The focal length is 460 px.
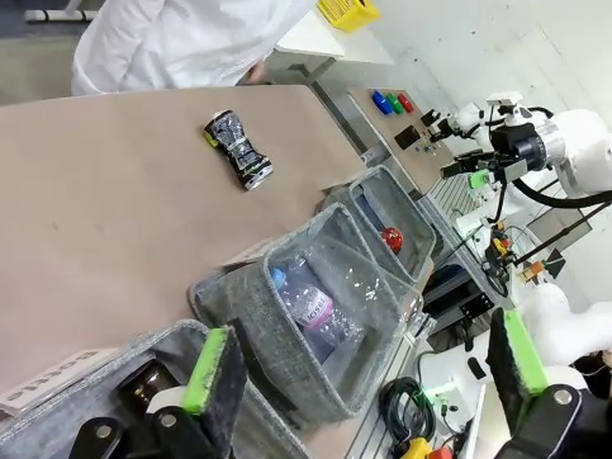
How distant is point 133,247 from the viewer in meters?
0.51

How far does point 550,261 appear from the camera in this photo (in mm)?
2560

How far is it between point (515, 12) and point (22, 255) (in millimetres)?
3369

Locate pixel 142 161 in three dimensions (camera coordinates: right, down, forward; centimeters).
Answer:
(-22.3, -8.9, 59.4)

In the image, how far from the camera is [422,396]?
97.4cm

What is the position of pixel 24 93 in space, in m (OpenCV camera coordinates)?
(-1.106, -0.508, 1.502)

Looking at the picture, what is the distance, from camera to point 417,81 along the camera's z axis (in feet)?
10.83

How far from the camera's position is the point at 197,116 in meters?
0.74

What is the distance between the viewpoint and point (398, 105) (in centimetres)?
226.0

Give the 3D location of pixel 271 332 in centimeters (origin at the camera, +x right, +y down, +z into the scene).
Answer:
(-3.7, 11.1, 48.4)

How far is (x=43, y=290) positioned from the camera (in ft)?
1.30

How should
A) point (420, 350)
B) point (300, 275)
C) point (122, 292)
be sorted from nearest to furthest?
point (122, 292), point (300, 275), point (420, 350)

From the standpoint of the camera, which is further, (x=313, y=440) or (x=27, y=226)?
(x=313, y=440)

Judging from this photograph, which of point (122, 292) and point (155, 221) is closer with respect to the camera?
point (122, 292)

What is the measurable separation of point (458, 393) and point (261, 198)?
65.8cm

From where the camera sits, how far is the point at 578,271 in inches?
123.30

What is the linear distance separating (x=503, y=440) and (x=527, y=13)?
2.90 meters

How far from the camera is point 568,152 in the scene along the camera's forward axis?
0.72 m

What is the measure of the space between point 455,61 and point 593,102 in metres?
1.07

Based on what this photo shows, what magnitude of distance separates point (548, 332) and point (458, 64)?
273.1 centimetres

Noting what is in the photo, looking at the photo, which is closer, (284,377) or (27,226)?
(27,226)

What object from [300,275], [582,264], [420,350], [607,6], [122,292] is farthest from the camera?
[582,264]

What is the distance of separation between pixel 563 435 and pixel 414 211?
995 millimetres
